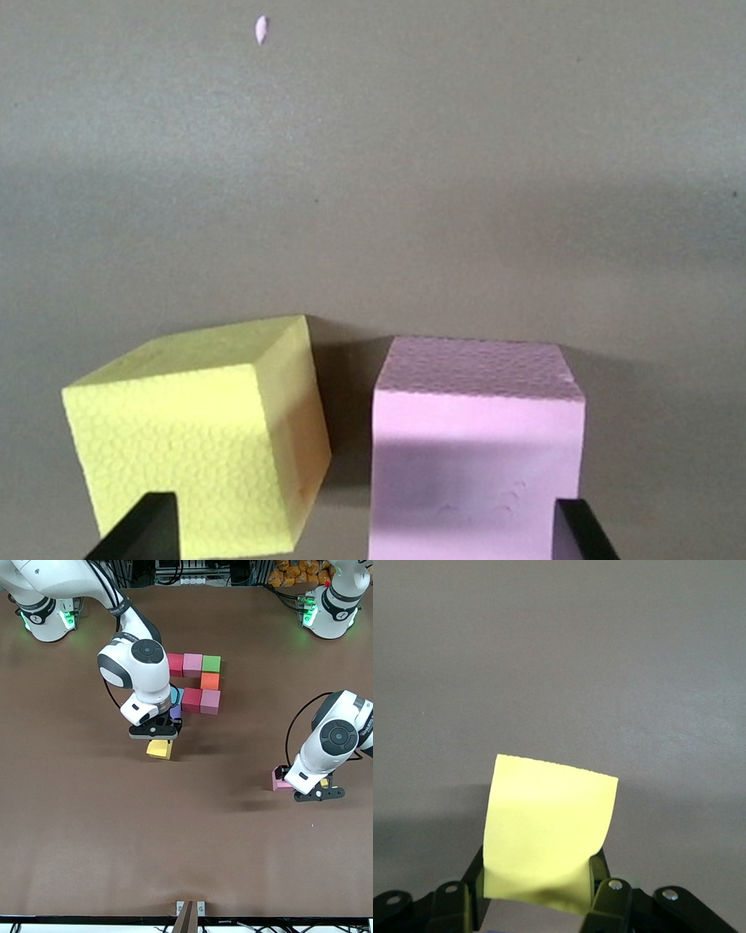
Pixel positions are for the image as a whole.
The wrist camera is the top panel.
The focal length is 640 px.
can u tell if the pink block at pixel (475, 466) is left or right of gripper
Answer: The answer is right.
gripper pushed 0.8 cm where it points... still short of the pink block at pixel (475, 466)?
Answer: yes
